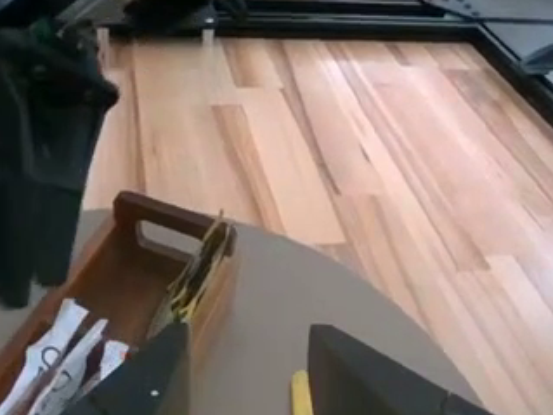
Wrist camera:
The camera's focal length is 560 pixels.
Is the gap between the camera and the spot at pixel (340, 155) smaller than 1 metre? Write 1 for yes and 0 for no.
1
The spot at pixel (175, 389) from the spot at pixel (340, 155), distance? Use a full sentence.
The 3D distance between the spot at pixel (175, 389) and the spot at pixel (340, 155) comes to 0.414 metres.
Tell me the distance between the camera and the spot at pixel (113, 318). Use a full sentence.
Measured from the camera, the spot at pixel (113, 318) is 0.300 metres away.
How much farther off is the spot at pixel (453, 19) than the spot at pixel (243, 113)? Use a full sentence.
The depth of the spot at pixel (453, 19) exceeds that of the spot at pixel (243, 113) by 0.188 metres.
